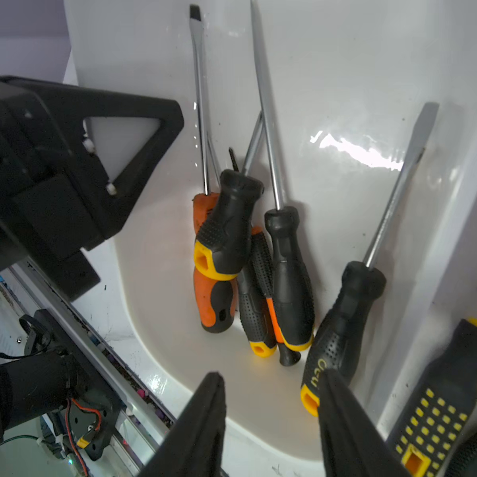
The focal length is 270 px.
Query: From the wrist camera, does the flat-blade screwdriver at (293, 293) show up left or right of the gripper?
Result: right
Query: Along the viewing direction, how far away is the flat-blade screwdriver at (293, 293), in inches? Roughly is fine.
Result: 6 in
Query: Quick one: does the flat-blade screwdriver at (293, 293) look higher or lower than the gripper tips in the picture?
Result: higher
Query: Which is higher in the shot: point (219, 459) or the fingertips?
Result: the fingertips
